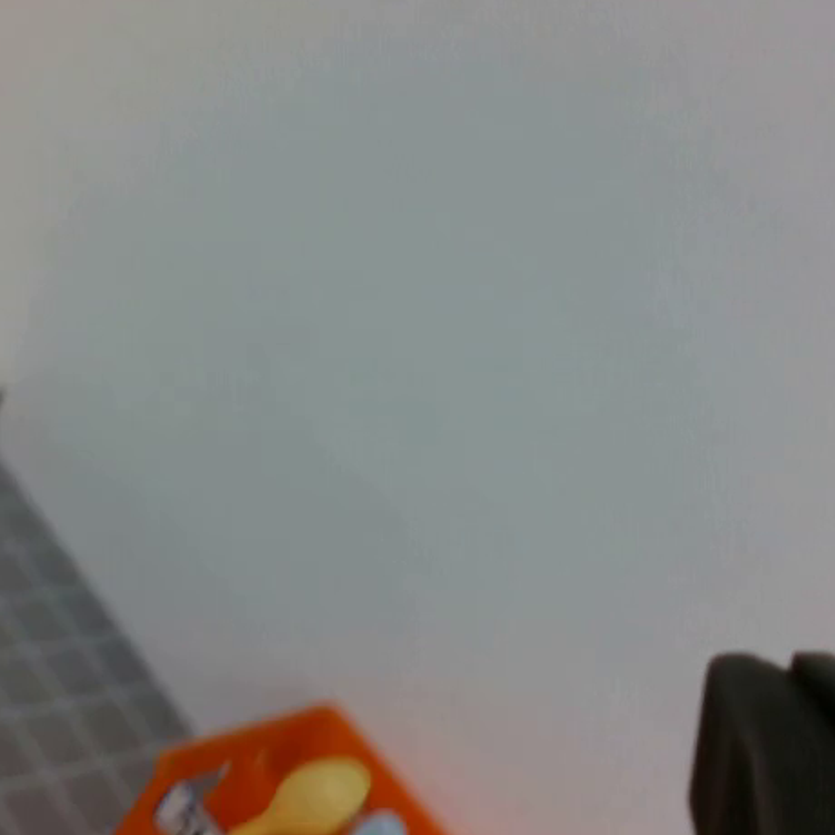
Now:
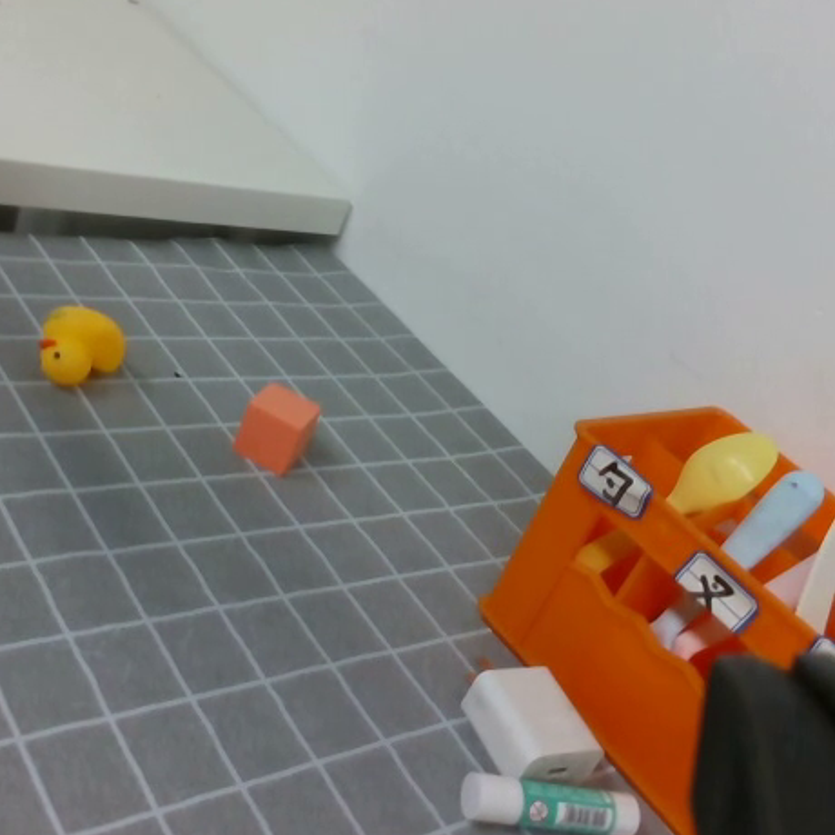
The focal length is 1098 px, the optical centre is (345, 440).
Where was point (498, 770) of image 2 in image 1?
out of view
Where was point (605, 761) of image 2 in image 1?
out of view
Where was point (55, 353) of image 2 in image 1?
out of view
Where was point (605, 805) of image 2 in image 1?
out of view
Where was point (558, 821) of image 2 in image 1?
out of view
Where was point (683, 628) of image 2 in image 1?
out of view
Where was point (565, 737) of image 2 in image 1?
out of view
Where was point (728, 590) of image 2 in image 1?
out of view
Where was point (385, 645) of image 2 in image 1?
out of view
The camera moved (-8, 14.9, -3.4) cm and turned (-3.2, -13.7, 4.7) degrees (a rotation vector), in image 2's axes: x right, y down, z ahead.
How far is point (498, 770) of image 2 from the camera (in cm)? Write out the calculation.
Match in image 1: out of view, so can't triangulate
Estimated depth ≈ 52.1 cm
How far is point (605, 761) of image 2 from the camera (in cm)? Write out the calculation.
Match in image 1: out of view, so can't triangulate
Estimated depth ≈ 56.0 cm
